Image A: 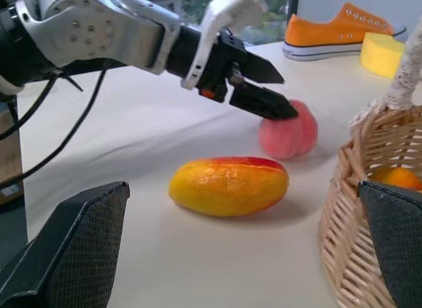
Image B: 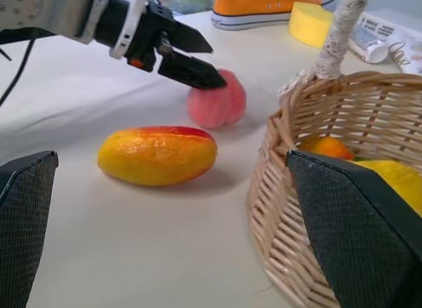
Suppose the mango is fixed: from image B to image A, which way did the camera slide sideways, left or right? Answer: left
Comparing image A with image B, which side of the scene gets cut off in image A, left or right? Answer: right
